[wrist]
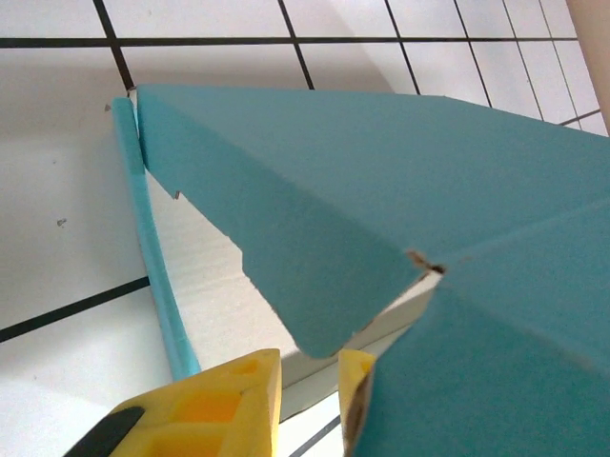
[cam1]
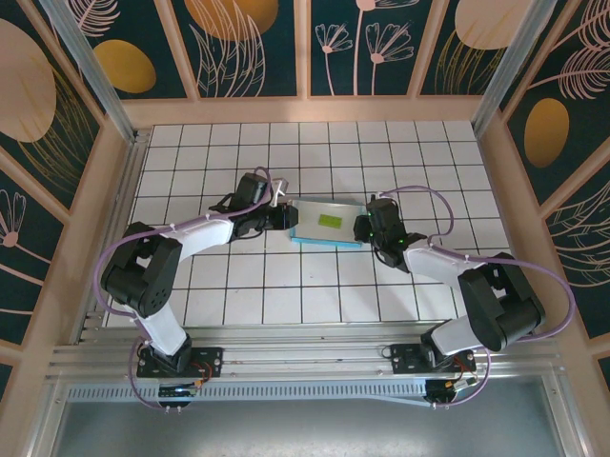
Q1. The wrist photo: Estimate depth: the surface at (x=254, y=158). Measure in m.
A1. 0.085 m.

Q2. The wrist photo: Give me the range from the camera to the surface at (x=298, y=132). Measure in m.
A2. 0.108 m.

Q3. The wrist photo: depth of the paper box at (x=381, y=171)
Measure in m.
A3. 0.087 m.

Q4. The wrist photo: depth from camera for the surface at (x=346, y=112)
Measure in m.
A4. 0.142 m.

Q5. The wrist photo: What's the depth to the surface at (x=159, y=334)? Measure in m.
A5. 0.150 m.

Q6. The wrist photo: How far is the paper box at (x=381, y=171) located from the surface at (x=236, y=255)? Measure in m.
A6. 0.103 m.

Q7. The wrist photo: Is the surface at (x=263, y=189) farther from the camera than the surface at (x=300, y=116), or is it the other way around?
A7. The surface at (x=300, y=116).

